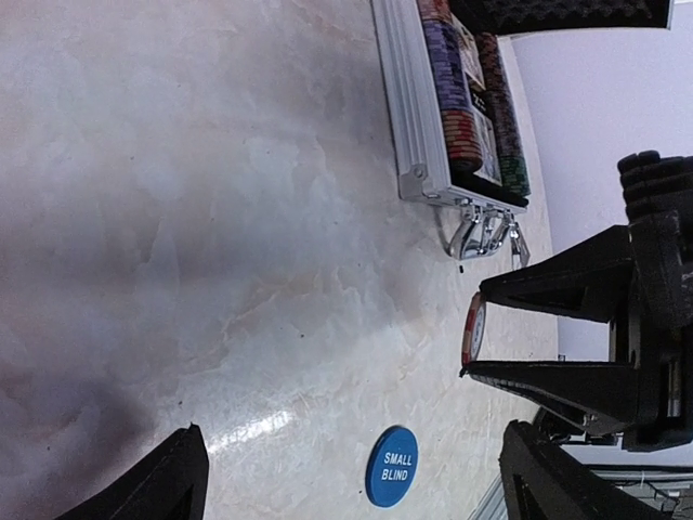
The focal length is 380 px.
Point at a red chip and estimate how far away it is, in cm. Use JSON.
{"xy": [473, 326], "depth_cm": 16.8}
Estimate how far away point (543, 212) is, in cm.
61.7
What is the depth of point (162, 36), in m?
0.11
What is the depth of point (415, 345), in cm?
22.6
